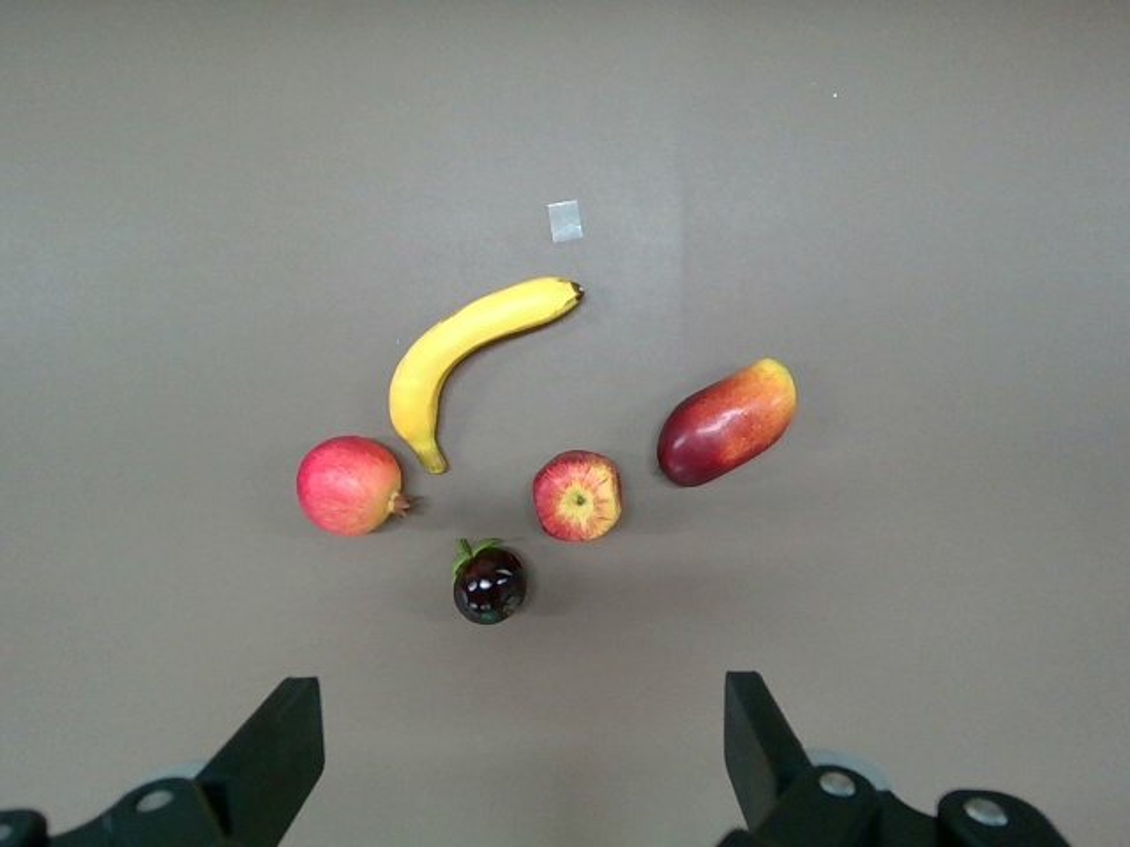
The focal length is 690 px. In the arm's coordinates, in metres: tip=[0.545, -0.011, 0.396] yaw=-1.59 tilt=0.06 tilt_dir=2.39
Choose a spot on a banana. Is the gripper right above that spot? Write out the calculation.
Banana: at (463, 355)
Where the gripper would land: (576, 448)
Gap right in the image ≈ -0.088 m
Gap up in the image ≈ 0.072 m
Image right, in the arm's axes = (cos(yaw), sin(yaw)) = (cos(-1.59), sin(-1.59)) = (-0.019, -1.000)
Image up, in the arm's axes = (-sin(yaw), cos(yaw)) = (1.000, -0.019)
Move = gap right × image right + gap up × image up = -0.088 × (-0.019, -1.000) + 0.072 × (1.000, -0.019) = (0.074, 0.087) m
Goal = tip + move = (0.545, -0.011) + (0.074, 0.087) = (0.619, 0.076) m
Distance to move = √(0.074² + 0.087²) = 0.114 m
Lined up (within 0.02 m)? 0.114 ≥ 0.02, so no
